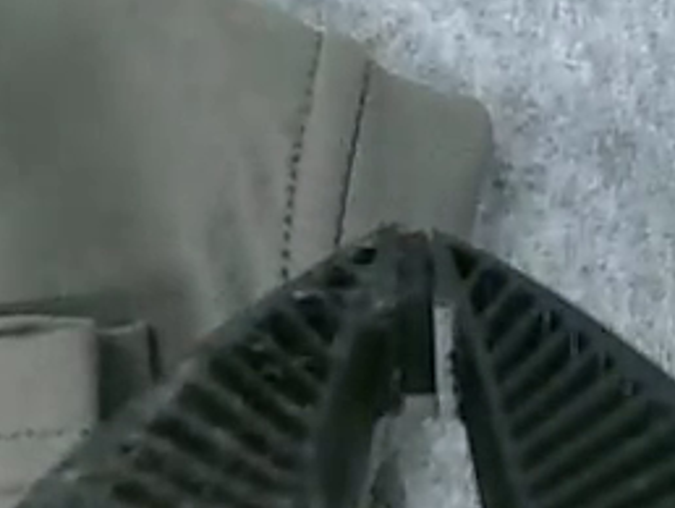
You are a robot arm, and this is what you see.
The z-distance from the camera to point x=132, y=129 is 6.9 in.
The actual distance between point x=105, y=145 and point x=317, y=412 is close to 3.3 in.
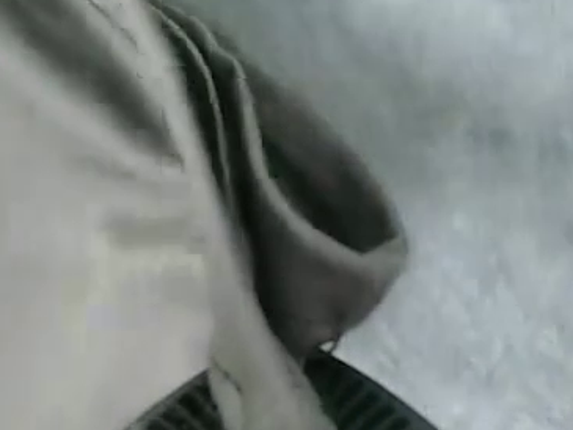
The z-distance from the camera to point x=424, y=2 is 6.6 in.
The actual distance between point x=424, y=2 and point x=559, y=214 is close to 2.3 in.
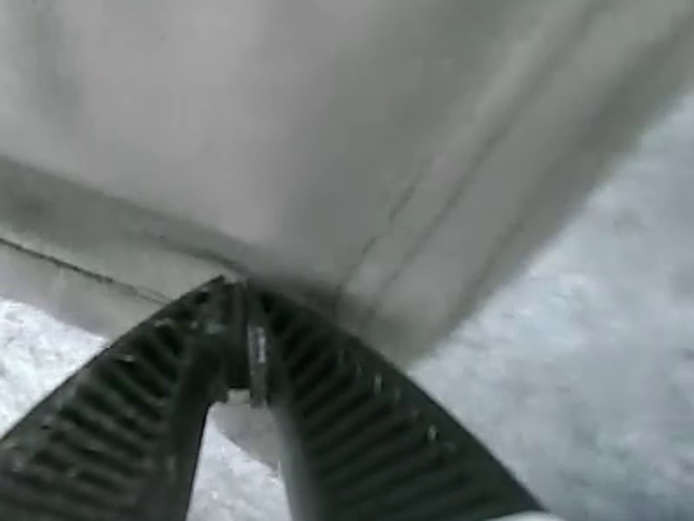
The z-distance from the camera to point x=691, y=284 is 5.6 in.
The actual distance between point x=392, y=322 and point x=273, y=488 is close to 2.4 in.
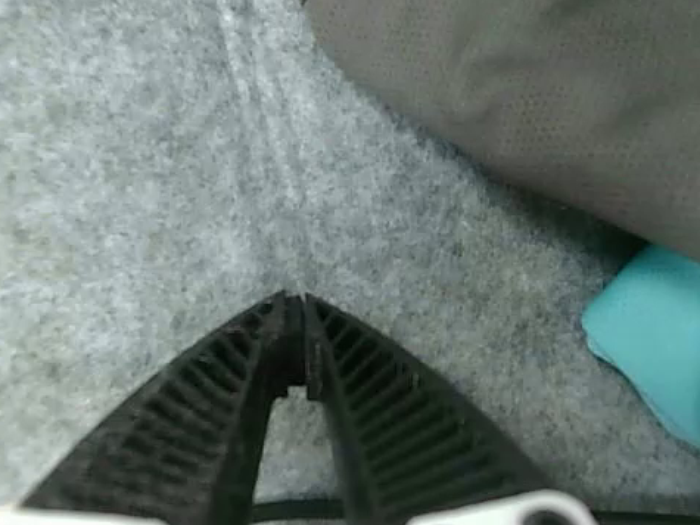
The z-distance from the camera to point x=283, y=516 is 5.4 in.
The actual distance between point x=410, y=14 and point x=352, y=334 is close to 2.4 in.
